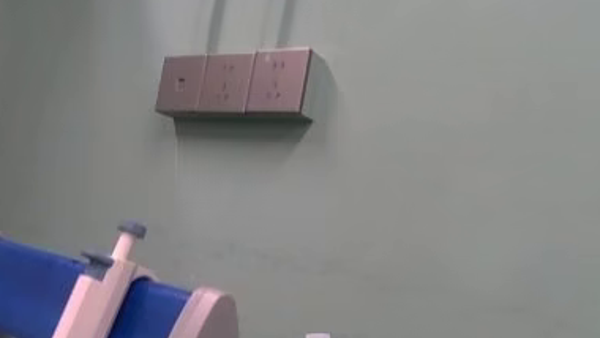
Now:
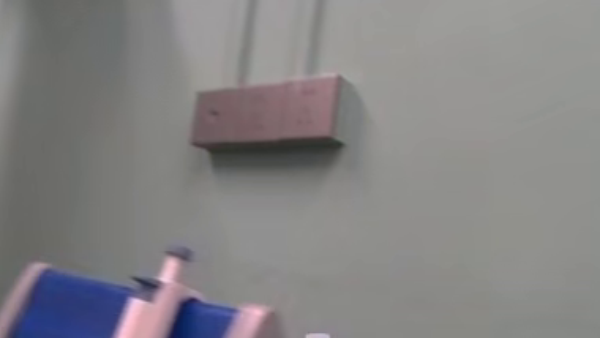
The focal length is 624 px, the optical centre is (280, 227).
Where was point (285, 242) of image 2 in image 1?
[246, 217]
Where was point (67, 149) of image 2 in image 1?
[26, 107]
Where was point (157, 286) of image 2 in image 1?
[107, 264]
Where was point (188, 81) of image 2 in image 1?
[155, 45]
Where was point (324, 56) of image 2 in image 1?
[297, 28]
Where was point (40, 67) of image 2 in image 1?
[0, 19]
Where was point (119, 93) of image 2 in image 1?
[83, 53]
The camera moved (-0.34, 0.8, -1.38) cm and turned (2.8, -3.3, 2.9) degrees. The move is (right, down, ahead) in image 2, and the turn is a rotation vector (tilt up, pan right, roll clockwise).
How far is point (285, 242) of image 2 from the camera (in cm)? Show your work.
Same point in image 1: (246, 217)
Lens distortion: small
With the camera's turn undone = (246, 217) rotated by (-2.8, 3.3, -2.9) degrees = (282, 248)
Parallax in y = 248 - 242 = 6 px, too small to triangulate
Depth: about 87.5 cm
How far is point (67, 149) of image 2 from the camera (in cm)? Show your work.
Same point in image 1: (26, 107)
Lens distortion: small
With the camera's turn undone = (26, 107) rotated by (-2.8, 3.3, -2.9) degrees = (64, 152)
Parallax in x = 64 - 67 = -3 px, too small to triangulate
Depth: about 124.7 cm
